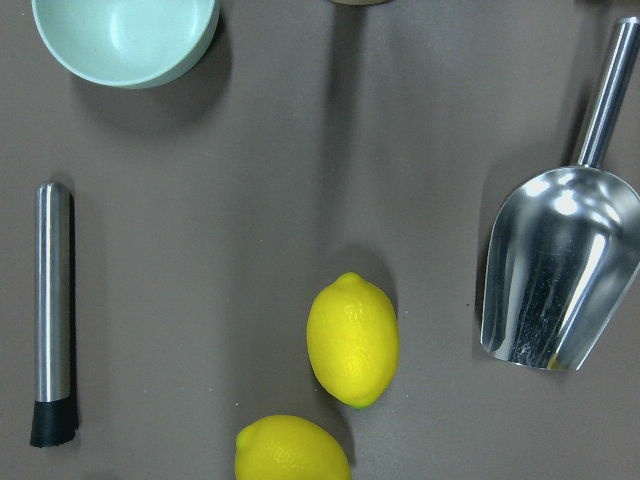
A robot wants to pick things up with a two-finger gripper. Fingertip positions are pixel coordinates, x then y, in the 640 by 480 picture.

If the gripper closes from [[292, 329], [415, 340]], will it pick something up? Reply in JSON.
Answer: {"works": true}

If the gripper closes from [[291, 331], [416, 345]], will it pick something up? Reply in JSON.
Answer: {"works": true}

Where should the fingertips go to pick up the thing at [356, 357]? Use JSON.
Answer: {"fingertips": [[294, 334], [412, 337]]}

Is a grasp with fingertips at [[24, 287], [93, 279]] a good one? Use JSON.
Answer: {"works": true}

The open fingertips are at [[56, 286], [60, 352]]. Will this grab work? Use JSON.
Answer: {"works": false, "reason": "too_narrow"}

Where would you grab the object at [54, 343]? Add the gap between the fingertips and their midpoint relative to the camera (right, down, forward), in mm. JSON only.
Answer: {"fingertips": [[28, 316], [89, 322]], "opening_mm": 54, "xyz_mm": [-215, 66, 379]}

